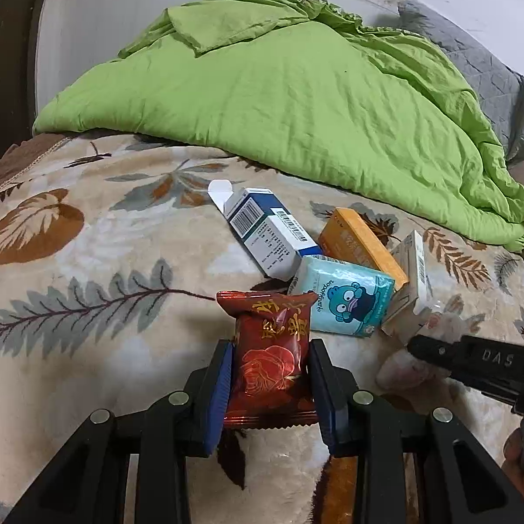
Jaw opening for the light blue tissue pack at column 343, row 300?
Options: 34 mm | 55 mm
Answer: 55 mm
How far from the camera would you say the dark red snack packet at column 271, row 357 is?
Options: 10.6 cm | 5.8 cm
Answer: 10.6 cm
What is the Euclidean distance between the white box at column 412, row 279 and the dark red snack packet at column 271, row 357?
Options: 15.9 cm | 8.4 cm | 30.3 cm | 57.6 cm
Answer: 15.9 cm
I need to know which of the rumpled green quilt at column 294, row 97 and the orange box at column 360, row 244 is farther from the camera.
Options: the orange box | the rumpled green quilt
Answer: the rumpled green quilt
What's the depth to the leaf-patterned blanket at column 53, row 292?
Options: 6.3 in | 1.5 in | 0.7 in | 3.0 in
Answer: 6.3 in
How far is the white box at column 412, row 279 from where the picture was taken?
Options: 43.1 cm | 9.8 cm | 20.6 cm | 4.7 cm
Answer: 20.6 cm
